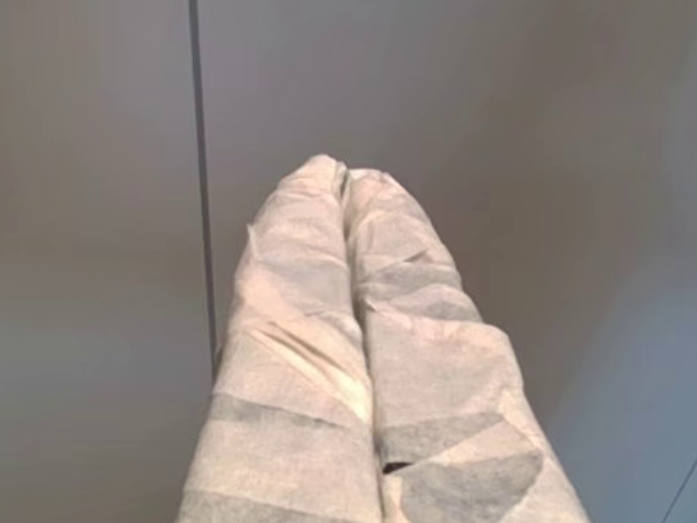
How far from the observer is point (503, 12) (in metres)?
0.551

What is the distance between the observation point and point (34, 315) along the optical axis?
2.197 ft

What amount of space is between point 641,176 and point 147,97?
13.16 inches

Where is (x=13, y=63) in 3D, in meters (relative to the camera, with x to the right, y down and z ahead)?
(-0.191, -0.113, 0.524)

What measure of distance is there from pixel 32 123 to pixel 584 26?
13.01 inches

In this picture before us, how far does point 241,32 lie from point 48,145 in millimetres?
141

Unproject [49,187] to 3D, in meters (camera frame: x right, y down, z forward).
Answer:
(-0.191, -0.047, 0.591)

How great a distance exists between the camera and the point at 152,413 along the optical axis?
76.9 cm

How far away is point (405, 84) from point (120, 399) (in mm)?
352

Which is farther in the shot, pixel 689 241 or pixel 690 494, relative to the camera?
pixel 690 494

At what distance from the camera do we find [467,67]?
0.574m

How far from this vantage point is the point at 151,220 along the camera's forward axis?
24.52 inches

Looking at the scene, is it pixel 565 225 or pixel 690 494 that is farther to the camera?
pixel 690 494

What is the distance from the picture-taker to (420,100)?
58.6 centimetres

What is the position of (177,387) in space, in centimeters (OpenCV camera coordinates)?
(-13.8, 10.0, 74.9)

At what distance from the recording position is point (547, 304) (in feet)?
2.431

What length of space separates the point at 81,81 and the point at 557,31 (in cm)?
27.9

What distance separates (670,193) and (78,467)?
0.524 metres

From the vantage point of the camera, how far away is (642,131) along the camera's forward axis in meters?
0.630

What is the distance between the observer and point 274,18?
53.1cm
